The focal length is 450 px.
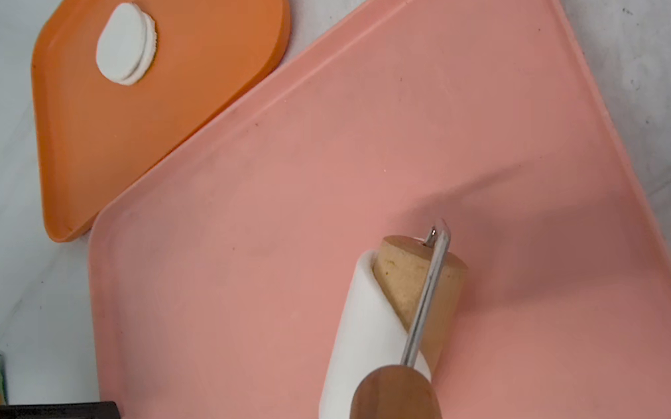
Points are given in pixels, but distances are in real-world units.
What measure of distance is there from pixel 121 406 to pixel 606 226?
13.94 inches

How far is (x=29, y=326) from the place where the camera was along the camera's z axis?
0.468 m

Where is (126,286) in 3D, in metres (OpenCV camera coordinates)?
(-0.159, 0.058, 0.378)

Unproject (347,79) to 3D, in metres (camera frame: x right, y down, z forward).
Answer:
(0.010, -0.071, 0.272)

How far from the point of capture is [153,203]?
372 millimetres

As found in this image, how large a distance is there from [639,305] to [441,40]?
15.5cm

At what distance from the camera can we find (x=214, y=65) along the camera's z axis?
35.2cm

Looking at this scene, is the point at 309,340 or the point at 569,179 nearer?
the point at 569,179

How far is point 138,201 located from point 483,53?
0.944 feet

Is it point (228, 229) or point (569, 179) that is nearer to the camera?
point (569, 179)

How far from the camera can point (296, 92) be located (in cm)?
29.7

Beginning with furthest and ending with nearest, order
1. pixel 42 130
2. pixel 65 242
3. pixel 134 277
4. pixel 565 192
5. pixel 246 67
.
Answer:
1. pixel 42 130
2. pixel 65 242
3. pixel 134 277
4. pixel 246 67
5. pixel 565 192

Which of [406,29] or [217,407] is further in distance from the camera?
[217,407]

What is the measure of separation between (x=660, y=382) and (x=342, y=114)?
0.668ft

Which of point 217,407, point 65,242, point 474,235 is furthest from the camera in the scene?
point 65,242

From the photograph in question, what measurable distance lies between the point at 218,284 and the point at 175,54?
7.16 inches

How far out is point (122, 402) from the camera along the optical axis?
35.8 centimetres

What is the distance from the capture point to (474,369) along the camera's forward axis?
0.195 meters

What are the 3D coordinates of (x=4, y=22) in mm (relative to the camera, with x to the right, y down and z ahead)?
(-391, -208, 634)

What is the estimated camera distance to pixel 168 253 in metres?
0.351

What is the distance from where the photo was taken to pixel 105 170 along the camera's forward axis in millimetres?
425

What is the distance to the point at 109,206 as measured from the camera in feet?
1.289

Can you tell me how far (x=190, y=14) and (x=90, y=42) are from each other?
152 millimetres
